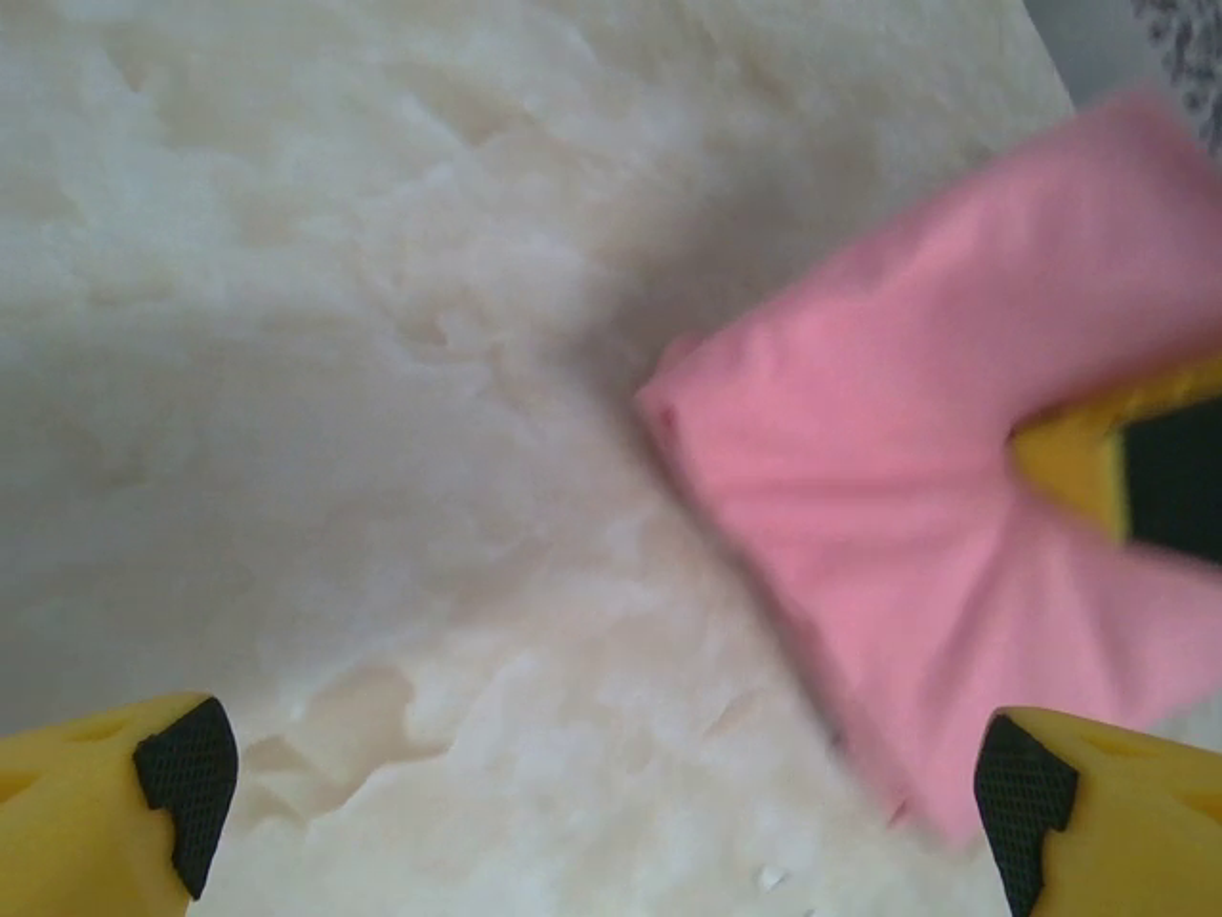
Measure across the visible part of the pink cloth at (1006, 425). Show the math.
Actual size ≈ 16.7 cm
Edges: (886, 226), (1175, 705)
Size in pixels = √((1175 − 886)² + (705 − 226)²) = 559 px
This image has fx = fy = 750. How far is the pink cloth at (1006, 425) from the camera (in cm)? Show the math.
Depth = focal length × actual size ÷ size in pixels = 750 × 16.7 ÷ 559 = 22.4 cm
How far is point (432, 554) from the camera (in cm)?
19.6
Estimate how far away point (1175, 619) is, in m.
0.219
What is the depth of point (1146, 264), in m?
0.204
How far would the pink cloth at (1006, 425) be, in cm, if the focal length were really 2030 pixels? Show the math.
Depth = focal length × actual size ÷ size in pixels = 2030 × 16.7 ÷ 559 = 60.6 cm
